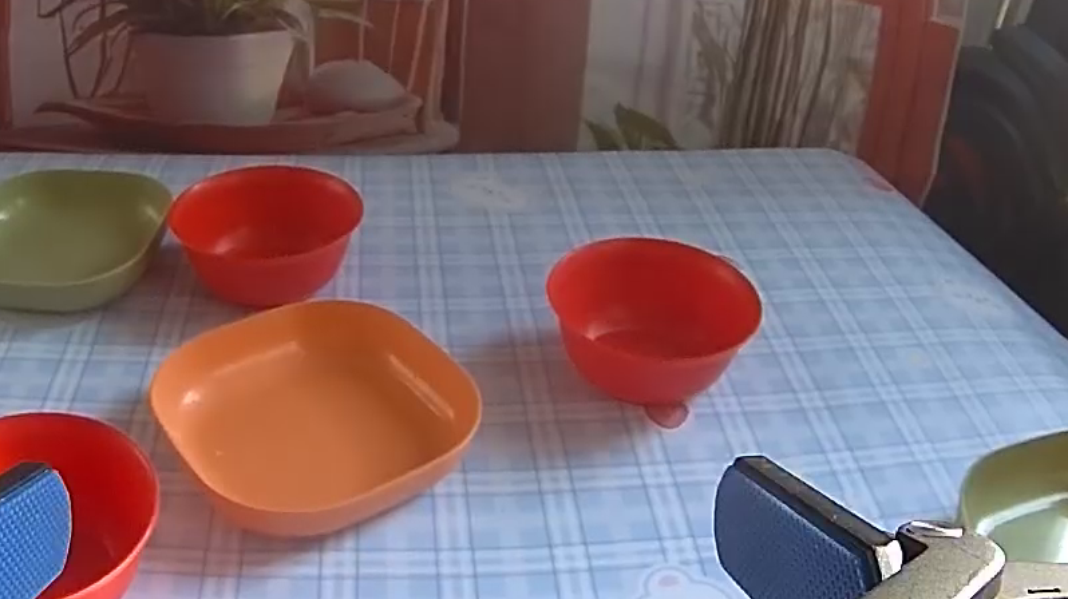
Query: The gripper's maximum opening is 310 millimetres. Is the orange square plate at pixel (313, 413) too wide to go between the fingers? Write 1 for yes and 0 for no.
Result: 0
Query: Down or up: in the picture, where is the orange square plate at pixel (313, 413) compared with the green plate at pixel (50, 235)?
Result: down
Query: Is the orange square plate at pixel (313, 413) positioned on the right or on the left of the green plate at pixel (50, 235), as seen in the image?
Result: right
